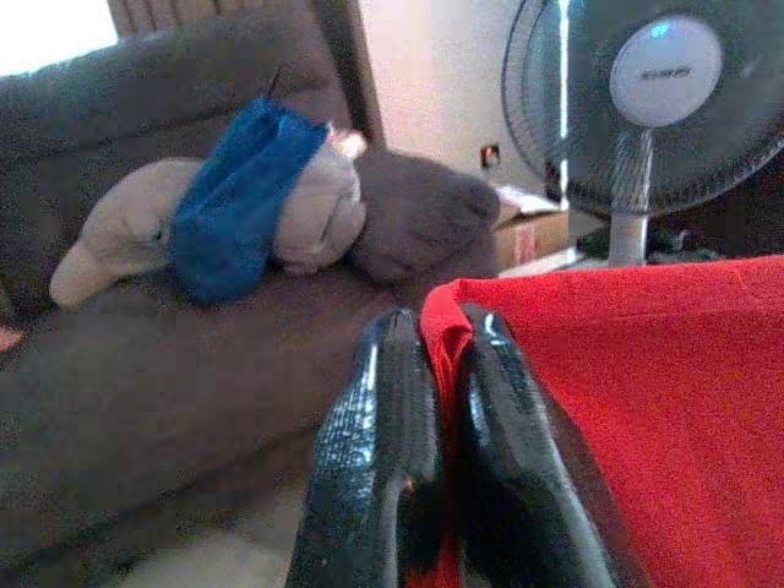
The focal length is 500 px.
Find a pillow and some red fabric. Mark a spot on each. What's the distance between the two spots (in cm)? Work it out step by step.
Pillow: at (429, 208), depth ≈ 78.7 cm
Red fabric: at (659, 358), depth ≈ 10.7 cm
Offset in the image plane ≈ 15.1 cm
Depth offset = 78.7 - 10.7 = 68.0 cm
Straight-line distance = √(offset in the image plane² + depth offset²) = √(15.1² + 68.0²) = 69.7 cm
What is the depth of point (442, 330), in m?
0.078
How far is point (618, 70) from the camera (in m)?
0.494
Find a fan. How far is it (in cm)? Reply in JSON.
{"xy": [643, 104], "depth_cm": 50.4}
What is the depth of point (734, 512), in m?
0.094
